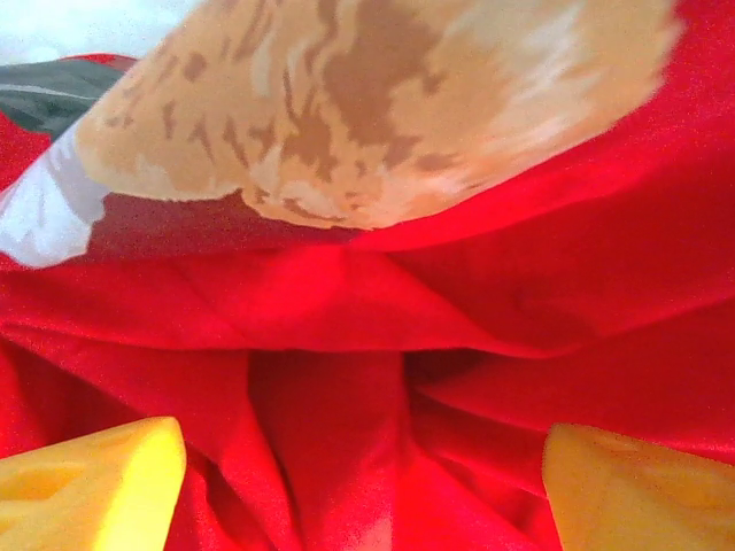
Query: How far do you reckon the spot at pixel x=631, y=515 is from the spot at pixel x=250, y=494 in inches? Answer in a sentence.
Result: The distance is about 3.5 in.
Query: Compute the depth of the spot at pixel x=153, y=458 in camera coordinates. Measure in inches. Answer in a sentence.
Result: The camera is 3.3 in from the spot at pixel x=153, y=458.
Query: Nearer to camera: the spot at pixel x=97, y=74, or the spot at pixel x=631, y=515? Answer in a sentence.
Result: I'd say the spot at pixel x=631, y=515.
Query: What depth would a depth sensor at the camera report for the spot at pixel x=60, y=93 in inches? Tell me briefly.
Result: Approximately 6.2 in.
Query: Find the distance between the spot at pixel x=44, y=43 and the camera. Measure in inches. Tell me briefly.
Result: 8.0 in, roughly.
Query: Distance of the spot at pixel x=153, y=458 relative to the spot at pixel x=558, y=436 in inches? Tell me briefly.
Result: roughly 3.1 in
